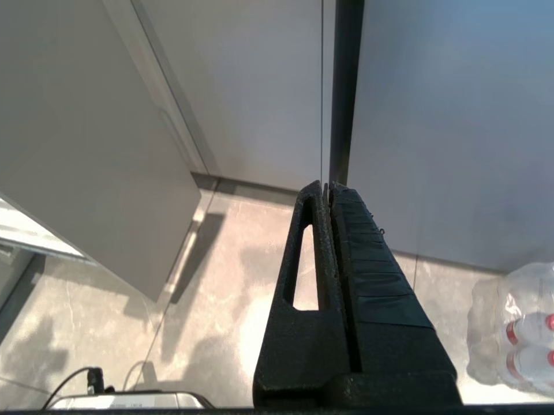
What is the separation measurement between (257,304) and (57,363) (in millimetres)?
457

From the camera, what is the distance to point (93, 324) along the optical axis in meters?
0.867

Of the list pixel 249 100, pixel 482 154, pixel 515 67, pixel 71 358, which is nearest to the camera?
pixel 515 67

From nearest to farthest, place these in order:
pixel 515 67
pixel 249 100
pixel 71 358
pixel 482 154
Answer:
pixel 515 67, pixel 482 154, pixel 249 100, pixel 71 358

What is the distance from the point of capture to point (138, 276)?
0.712 m

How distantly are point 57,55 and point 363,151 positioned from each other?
44.4 cm

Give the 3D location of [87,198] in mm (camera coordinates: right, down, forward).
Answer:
(-281, -13, 560)

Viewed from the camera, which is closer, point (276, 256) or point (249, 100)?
point (249, 100)

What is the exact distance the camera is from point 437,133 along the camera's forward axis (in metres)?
0.517

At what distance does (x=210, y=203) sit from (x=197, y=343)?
348 millimetres

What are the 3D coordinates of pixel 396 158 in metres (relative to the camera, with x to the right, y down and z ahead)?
(0.191, -0.079, 0.588)

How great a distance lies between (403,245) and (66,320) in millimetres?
799

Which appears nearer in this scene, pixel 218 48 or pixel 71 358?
pixel 218 48

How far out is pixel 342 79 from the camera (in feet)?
1.992

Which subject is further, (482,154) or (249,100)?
(249,100)

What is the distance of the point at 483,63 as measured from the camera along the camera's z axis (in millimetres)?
408

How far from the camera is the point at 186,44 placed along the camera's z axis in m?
0.608

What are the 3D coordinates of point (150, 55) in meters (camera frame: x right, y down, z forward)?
(-0.220, -0.264, 0.650)

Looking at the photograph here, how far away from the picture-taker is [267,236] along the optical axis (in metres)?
0.923

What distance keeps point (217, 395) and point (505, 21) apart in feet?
2.629

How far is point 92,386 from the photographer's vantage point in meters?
0.665

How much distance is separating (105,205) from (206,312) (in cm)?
36.9

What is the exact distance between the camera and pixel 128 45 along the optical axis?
64.7cm
